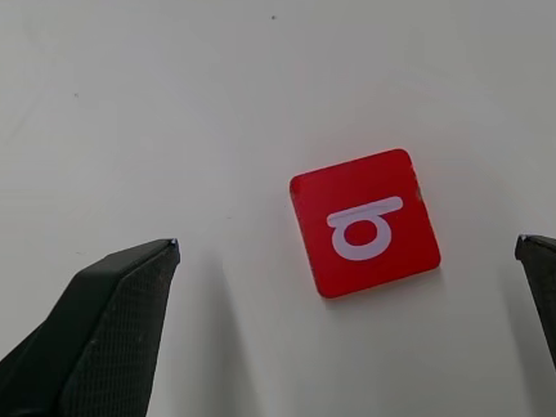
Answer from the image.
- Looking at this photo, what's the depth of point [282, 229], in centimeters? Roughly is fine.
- 14 cm
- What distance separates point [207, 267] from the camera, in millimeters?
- 142 mm
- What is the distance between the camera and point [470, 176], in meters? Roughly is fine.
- 0.14 m
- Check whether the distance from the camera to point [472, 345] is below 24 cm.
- yes
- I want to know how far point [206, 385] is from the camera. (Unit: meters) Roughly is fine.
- 0.13 m
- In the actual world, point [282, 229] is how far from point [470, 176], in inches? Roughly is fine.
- 2 in
